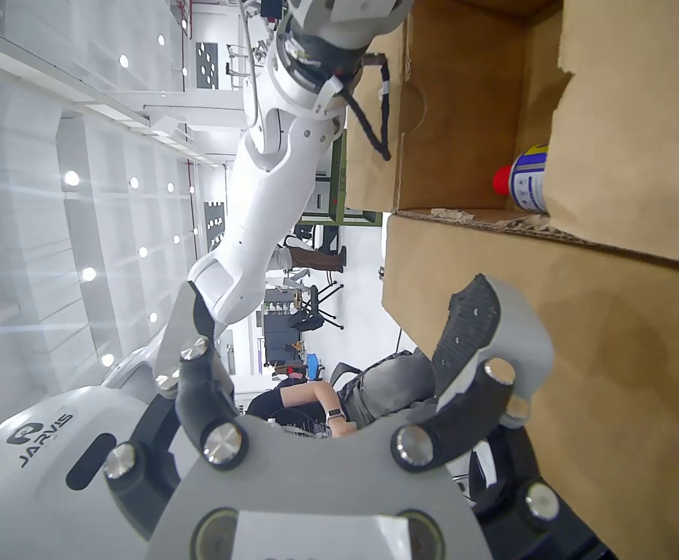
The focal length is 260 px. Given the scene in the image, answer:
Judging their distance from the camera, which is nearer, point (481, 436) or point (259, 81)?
point (481, 436)

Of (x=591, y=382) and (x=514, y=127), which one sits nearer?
(x=591, y=382)

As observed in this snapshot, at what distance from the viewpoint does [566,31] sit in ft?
0.315

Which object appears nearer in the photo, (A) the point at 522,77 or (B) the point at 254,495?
(B) the point at 254,495

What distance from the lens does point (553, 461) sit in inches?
4.60

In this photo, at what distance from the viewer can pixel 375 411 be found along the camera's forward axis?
936 millimetres

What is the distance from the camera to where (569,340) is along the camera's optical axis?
10.9 cm

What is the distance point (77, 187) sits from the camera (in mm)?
3791

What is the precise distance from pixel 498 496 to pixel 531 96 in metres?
0.377

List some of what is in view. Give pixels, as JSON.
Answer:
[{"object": "black cable", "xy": [385, 120]}]

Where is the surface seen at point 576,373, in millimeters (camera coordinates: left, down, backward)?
(-113, 45, -106)

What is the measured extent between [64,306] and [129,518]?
5.408 m

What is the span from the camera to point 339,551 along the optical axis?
43 millimetres

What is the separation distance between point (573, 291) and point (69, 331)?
5.599 metres

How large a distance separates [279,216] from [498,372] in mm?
249

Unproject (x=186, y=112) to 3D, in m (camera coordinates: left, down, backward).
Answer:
(2.861, -3.288, -4.983)

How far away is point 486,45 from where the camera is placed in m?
0.267

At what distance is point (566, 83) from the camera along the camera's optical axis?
8.68 inches
